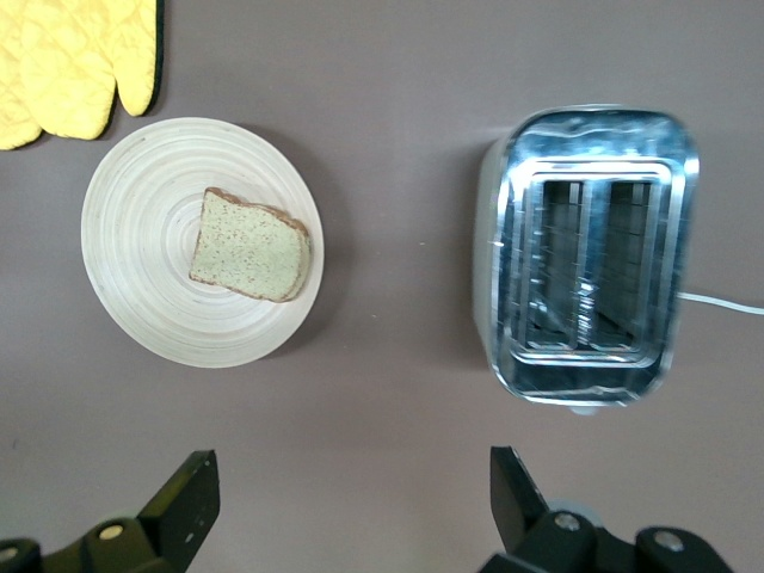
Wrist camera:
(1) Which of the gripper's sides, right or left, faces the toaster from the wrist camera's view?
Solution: right
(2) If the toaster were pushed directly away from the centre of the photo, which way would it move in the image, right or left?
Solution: right
